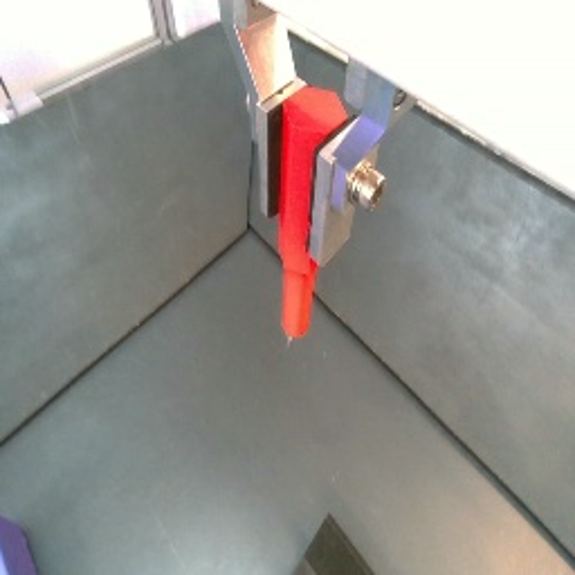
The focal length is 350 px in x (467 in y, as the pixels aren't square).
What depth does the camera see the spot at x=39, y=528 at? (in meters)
Its depth is about 0.325 metres.
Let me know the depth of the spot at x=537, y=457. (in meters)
About 0.327 metres.
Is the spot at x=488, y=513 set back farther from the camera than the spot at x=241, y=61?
yes
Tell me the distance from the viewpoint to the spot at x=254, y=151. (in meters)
Close to 0.488 metres.
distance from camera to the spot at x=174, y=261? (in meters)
The spot at x=174, y=261 sits about 0.449 metres away.
